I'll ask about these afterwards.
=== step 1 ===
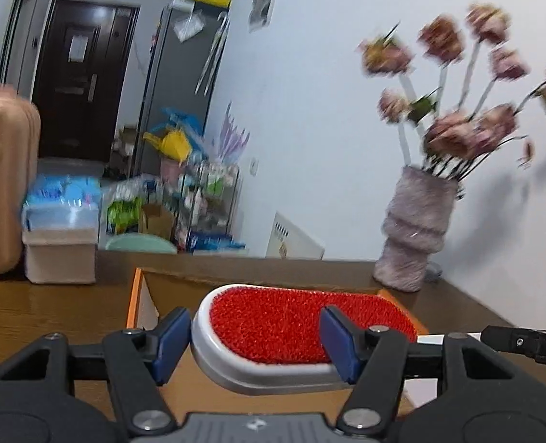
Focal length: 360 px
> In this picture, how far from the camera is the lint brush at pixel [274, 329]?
142 millimetres
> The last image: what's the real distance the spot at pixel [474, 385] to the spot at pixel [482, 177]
825 millimetres
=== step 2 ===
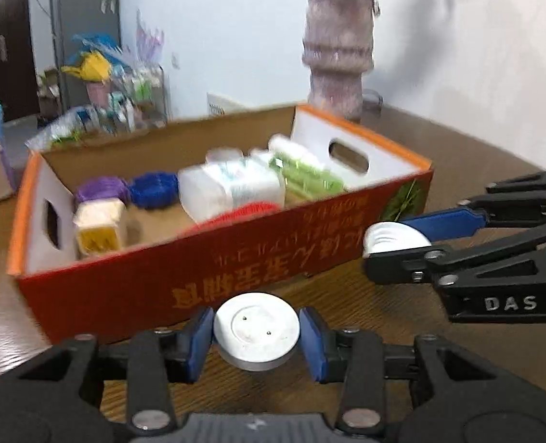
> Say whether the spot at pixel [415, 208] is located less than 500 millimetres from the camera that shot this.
Yes
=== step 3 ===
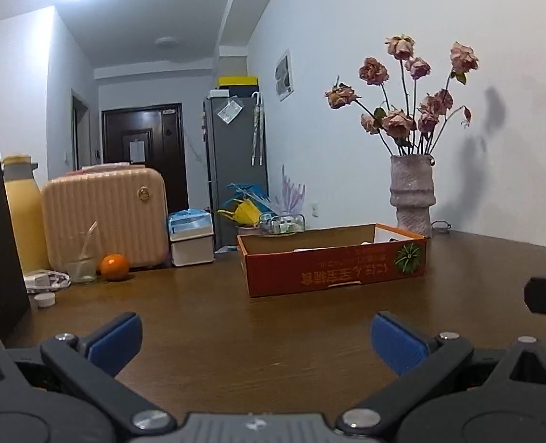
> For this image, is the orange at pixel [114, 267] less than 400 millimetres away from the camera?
No
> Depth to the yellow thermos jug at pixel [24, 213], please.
701 millimetres
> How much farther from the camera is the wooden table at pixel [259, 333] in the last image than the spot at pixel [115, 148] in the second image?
73 millimetres
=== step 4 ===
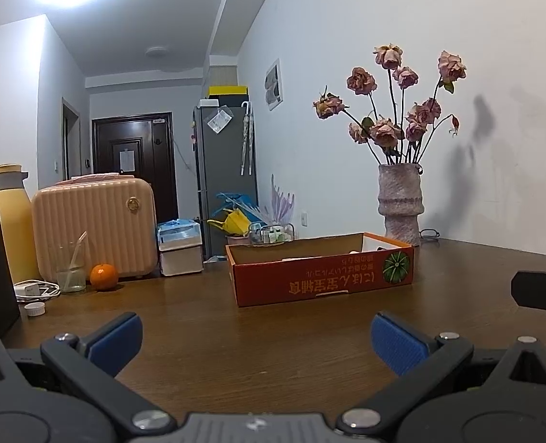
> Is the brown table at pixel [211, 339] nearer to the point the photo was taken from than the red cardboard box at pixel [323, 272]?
Yes
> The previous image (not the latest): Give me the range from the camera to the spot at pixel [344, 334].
409 millimetres
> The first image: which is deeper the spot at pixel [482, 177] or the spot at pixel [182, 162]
The spot at pixel [182, 162]
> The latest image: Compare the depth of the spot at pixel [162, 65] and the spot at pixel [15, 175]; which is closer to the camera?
The spot at pixel [15, 175]
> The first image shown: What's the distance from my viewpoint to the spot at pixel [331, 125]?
1346 millimetres
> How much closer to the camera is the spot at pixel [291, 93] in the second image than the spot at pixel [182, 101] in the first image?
1724 millimetres
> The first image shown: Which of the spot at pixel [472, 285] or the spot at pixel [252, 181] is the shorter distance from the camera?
The spot at pixel [472, 285]
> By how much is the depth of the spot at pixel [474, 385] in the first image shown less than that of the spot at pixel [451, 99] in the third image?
808 millimetres
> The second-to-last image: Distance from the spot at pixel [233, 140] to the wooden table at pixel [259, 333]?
3124 millimetres
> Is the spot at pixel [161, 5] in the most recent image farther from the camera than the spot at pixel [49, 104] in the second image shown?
No
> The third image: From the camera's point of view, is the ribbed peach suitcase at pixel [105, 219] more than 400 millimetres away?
Yes
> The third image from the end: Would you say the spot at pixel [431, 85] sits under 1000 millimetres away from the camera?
Yes
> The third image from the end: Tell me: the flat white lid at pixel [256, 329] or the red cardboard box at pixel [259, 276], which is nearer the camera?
The flat white lid
